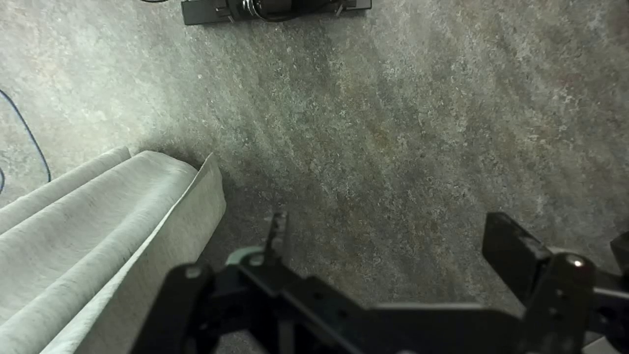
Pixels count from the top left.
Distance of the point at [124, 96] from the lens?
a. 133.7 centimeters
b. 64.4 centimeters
a.
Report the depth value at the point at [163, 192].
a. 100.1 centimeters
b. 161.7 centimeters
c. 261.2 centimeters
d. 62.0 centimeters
a.
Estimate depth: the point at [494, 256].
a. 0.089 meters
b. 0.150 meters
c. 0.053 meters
b.
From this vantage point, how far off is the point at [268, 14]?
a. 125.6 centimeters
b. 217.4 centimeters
a.
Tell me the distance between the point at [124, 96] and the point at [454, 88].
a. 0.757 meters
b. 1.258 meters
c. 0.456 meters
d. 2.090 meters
b.
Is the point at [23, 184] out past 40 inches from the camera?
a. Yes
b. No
a.
